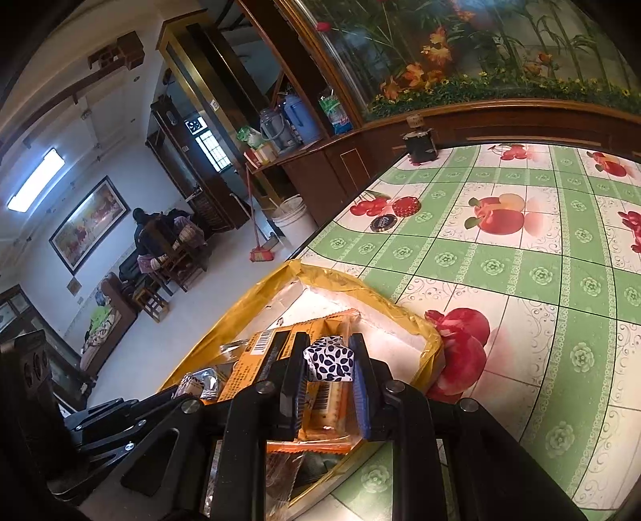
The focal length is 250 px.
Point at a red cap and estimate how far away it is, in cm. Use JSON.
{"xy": [405, 206], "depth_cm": 31.2}
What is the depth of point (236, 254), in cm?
278.5
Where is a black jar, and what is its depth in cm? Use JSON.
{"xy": [419, 146], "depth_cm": 39.8}
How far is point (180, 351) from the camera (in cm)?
186.2
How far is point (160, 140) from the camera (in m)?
3.265
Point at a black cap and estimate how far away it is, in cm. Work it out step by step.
Pixel: (381, 223)
Endpoints: (370, 228), (396, 217)
Size in the image = √((396 − 370)² + (228 − 217)²) = 28 px
Actual size ≈ 3.8 cm
Depth = focal length × actual size ÷ size in the image = 250 × 3.8 ÷ 28 = 33.9 cm
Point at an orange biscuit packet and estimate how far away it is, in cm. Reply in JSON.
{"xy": [256, 354], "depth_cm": 17.5}
